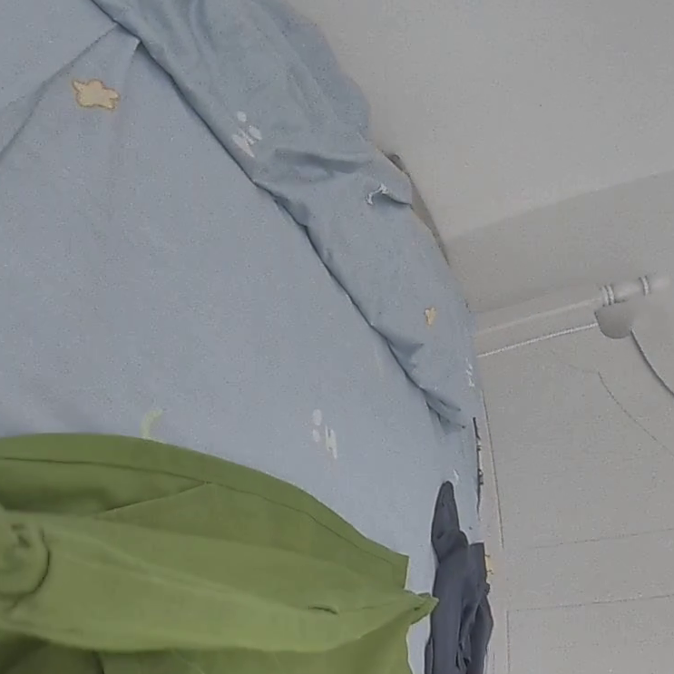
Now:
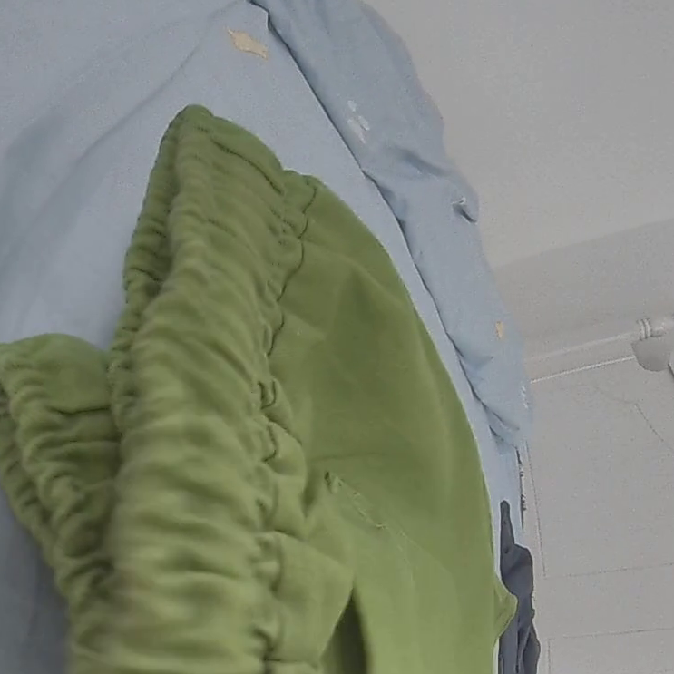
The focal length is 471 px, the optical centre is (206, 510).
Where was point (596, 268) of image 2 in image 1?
[561, 233]
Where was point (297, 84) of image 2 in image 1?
[170, 111]
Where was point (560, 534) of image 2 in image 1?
[518, 505]
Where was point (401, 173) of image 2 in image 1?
[300, 178]
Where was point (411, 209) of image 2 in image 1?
[313, 214]
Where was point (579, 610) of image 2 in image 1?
[535, 582]
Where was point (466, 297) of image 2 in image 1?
[387, 288]
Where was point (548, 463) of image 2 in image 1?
[507, 436]
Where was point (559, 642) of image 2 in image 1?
[514, 616]
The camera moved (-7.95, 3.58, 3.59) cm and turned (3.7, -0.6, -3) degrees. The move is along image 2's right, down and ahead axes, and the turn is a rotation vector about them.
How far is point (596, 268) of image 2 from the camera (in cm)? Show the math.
Same point in image 1: (561, 233)
Lens distortion: too large to triangulate
Depth ~ 112.3 cm
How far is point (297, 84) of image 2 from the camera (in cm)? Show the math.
Same point in image 1: (170, 111)
Lens distortion: too large to triangulate
Depth ~ 28.0 cm
